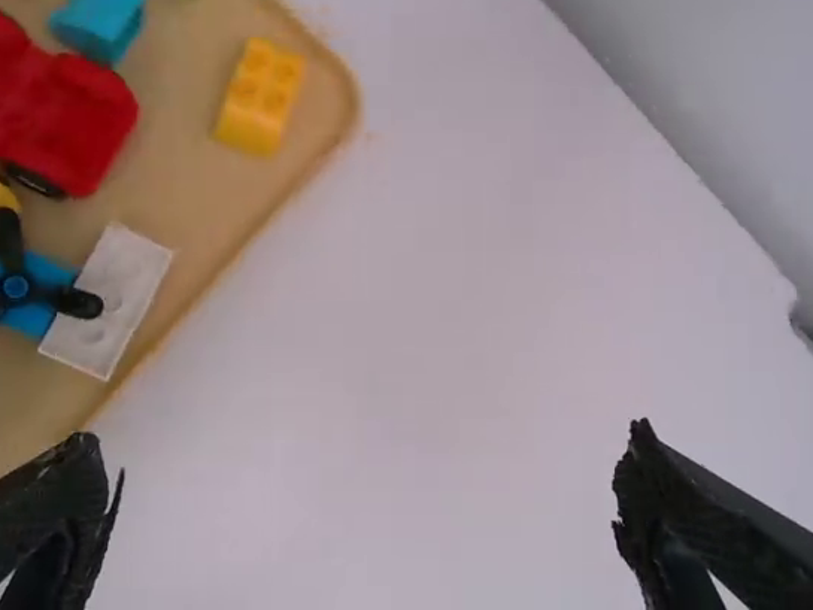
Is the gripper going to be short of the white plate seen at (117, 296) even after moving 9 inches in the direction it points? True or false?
False
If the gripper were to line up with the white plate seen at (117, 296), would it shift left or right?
Left
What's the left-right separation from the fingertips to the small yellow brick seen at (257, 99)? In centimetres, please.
Left: 5.0 centimetres
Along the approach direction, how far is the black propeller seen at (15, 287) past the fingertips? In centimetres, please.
Approximately 13.6 centimetres
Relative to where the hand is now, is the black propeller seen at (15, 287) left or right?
Left
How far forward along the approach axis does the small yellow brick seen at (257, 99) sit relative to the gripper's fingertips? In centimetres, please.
Approximately 22.6 centimetres
